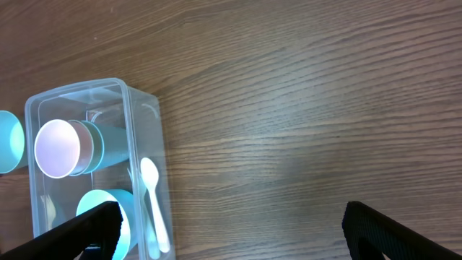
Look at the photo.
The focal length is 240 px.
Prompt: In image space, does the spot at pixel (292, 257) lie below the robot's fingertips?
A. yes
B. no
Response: A. yes

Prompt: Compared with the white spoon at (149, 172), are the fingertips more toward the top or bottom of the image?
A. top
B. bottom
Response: B. bottom

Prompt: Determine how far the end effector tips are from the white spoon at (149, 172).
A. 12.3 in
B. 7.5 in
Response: A. 12.3 in

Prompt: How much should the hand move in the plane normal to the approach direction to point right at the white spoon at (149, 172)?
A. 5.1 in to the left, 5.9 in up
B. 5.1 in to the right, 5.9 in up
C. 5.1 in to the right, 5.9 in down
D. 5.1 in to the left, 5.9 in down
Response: D. 5.1 in to the left, 5.9 in down

